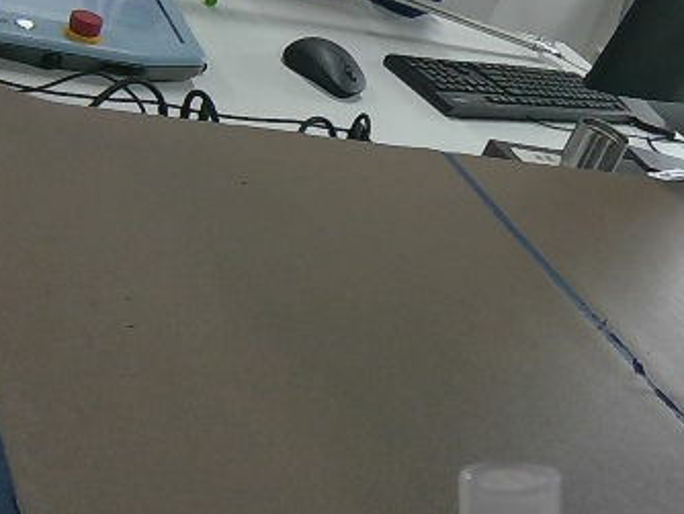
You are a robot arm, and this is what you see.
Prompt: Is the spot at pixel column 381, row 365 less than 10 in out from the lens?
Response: no

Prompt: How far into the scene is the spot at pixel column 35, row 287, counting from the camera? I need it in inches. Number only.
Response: 19

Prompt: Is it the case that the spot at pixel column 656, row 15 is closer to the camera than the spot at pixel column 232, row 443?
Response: no

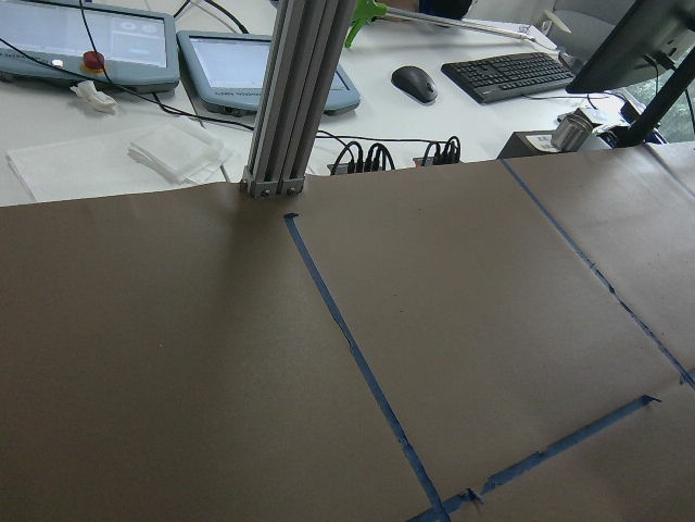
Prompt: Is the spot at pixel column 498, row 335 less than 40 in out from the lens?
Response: yes

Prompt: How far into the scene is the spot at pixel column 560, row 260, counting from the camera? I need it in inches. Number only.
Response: 26

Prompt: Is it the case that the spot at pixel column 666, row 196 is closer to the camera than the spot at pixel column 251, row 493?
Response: no

